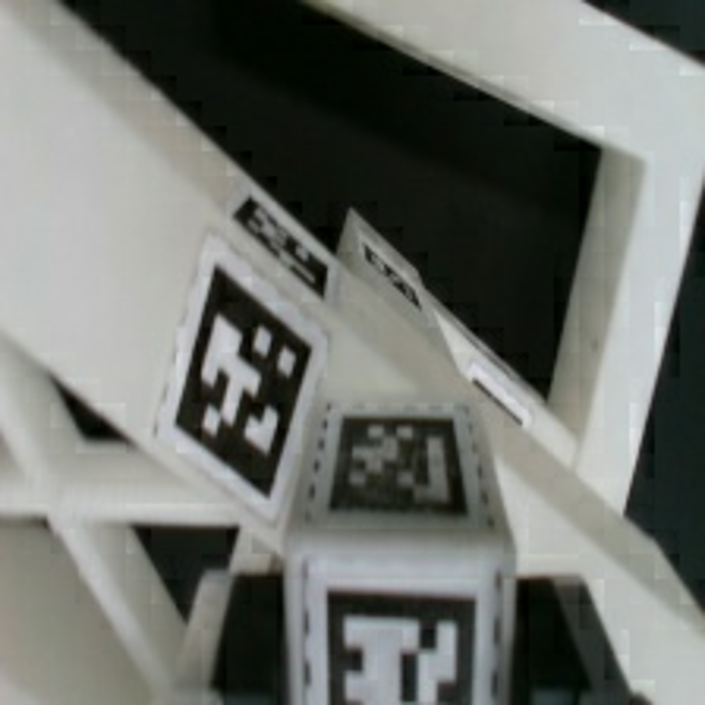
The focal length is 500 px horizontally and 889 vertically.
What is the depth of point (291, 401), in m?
0.105
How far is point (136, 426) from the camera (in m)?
0.106
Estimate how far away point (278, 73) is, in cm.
17.8
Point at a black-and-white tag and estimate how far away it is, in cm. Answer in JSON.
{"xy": [247, 369], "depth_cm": 10.4}
